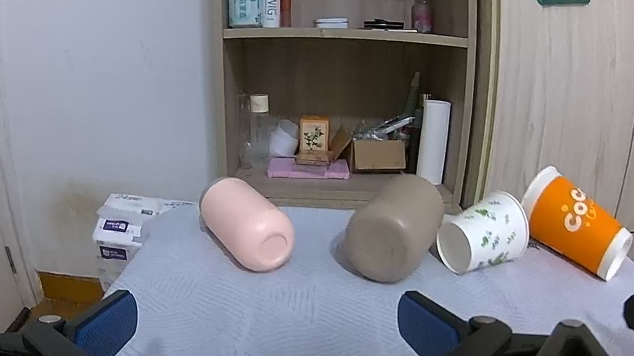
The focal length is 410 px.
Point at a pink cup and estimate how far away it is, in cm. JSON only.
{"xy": [247, 225], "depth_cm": 35.2}
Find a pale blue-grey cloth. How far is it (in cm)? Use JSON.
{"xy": [258, 326], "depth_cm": 29.8}
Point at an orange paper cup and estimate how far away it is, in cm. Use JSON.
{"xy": [578, 223], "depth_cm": 33.6}
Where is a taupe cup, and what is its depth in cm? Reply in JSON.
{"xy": [392, 231], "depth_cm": 32.2}
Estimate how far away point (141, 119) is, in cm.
113.3
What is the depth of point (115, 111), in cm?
113.2
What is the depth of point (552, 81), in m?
0.585
